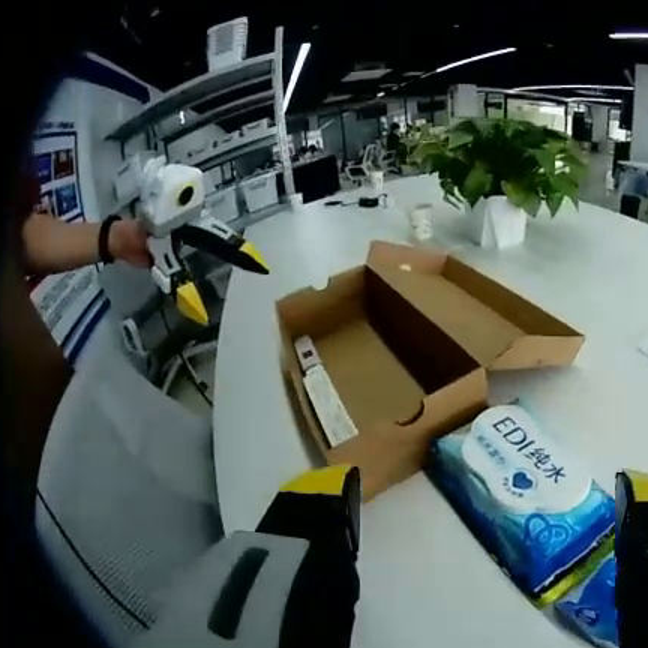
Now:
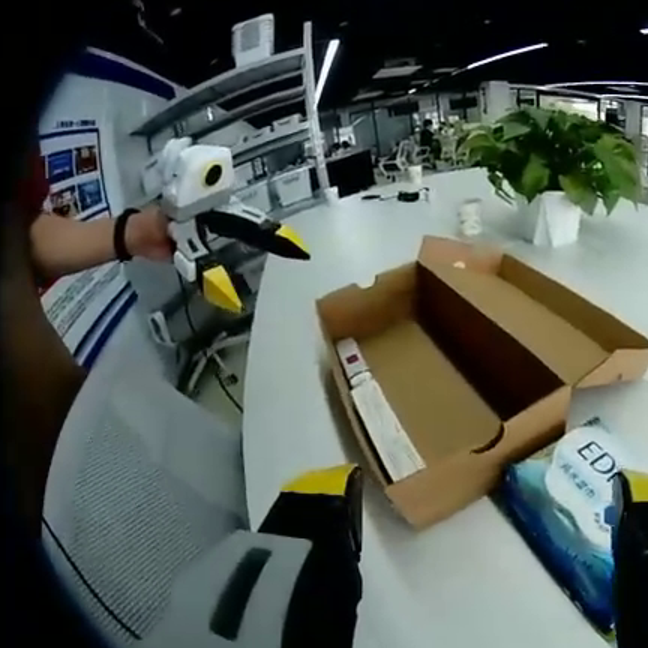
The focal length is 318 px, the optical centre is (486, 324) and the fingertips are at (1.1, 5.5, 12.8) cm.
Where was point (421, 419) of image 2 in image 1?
[361, 400]
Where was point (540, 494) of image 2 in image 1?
[458, 462]
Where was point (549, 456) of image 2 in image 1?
[468, 430]
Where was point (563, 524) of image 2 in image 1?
[477, 488]
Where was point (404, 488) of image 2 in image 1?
[340, 453]
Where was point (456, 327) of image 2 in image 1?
[399, 324]
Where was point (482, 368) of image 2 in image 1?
[418, 358]
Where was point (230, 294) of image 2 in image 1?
[198, 308]
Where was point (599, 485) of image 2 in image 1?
[510, 454]
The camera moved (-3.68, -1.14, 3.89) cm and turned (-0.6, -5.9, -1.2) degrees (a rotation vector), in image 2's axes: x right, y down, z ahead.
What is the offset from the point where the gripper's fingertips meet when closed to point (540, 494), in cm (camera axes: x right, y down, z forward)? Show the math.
Same point in image 1: (458, 462)
Lens distortion: too large to triangulate
Estimated depth ≈ 19.1 cm
Right of the camera ≈ 3.6 cm
Down from the camera ≈ 11.5 cm
Offset = (right, down, depth) - fingertips = (3.6, 11.5, 19.1) - (1.1, 5.5, 12.8) = (2.5, 6.0, 6.3) cm
If I closed now, would that point be between the fingertips? no
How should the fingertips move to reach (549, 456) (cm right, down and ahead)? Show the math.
Same point in image 1: (468, 430)
Lens distortion: too large to triangulate
Estimated depth ≈ 21.2 cm
Right of the camera ≈ 4.5 cm
Down from the camera ≈ 9.5 cm
Offset = (right, down, depth) - fingertips = (4.5, 9.5, 21.2) - (1.1, 5.5, 12.8) = (3.4, 4.0, 8.4) cm
If I closed now, would that point be between the fingertips? no
